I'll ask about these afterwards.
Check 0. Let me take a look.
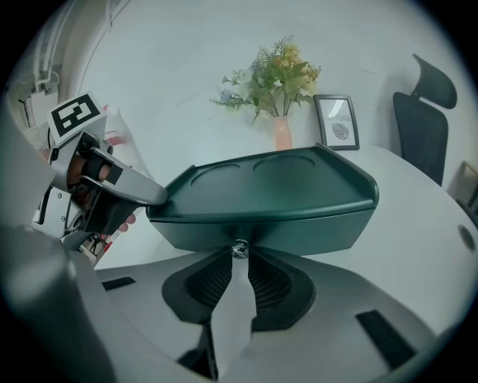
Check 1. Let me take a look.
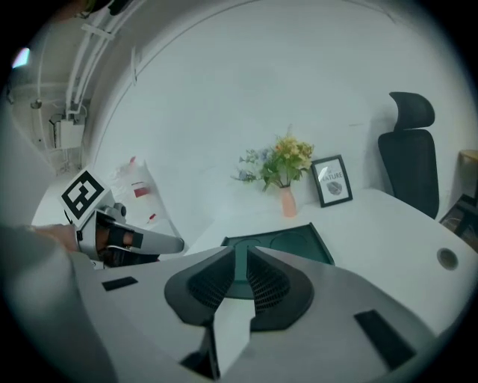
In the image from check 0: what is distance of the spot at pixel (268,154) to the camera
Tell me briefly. That's 181 millimetres.
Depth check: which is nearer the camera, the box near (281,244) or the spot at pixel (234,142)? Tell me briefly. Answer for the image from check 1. Looks like the box near (281,244).
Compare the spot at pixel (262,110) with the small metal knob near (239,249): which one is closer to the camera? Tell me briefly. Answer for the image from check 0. The nearer one is the small metal knob near (239,249).
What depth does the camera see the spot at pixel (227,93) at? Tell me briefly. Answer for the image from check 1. Around 452 millimetres.
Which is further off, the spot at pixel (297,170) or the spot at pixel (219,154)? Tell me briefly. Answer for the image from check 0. It would be the spot at pixel (219,154).
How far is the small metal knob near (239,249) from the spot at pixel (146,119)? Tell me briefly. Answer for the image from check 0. Roughly 762 millimetres in a straight line.
